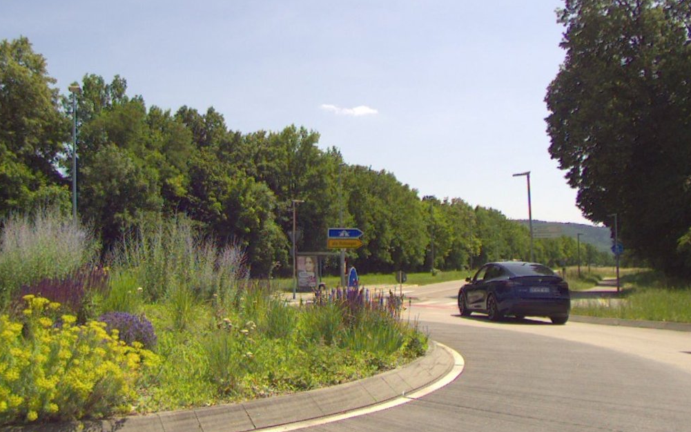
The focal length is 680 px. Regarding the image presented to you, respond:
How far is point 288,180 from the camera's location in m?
72.5

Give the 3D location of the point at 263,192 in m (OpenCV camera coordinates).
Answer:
(-7.11, -1.97, 57.73)

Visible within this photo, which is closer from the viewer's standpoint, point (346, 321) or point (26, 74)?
point (346, 321)

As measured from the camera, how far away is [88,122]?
48.1 metres

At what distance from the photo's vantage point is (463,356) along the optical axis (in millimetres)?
9589

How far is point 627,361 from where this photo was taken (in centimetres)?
966

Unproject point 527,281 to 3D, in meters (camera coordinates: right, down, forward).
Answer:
(4.43, 1.59, 18.05)

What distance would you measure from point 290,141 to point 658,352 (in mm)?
59554

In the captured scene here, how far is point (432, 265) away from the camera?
7955cm

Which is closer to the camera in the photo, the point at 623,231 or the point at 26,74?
the point at 26,74

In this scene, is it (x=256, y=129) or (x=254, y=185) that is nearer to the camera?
(x=254, y=185)

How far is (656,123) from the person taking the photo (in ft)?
151

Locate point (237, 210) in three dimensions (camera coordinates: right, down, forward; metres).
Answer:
(-8.99, -0.45, 55.33)

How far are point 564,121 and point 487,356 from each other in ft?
132

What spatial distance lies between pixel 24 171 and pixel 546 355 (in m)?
43.1

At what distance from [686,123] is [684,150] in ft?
8.56

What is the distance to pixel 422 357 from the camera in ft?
27.9

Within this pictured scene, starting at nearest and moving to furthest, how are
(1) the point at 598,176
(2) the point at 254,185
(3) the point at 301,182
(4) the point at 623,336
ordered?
1. (4) the point at 623,336
2. (1) the point at 598,176
3. (2) the point at 254,185
4. (3) the point at 301,182

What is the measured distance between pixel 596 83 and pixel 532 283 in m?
30.3

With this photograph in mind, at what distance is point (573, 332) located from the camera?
14086mm

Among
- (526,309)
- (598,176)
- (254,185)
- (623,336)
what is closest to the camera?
(623,336)

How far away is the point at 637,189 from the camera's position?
47164 millimetres

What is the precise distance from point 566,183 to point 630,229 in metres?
4.92
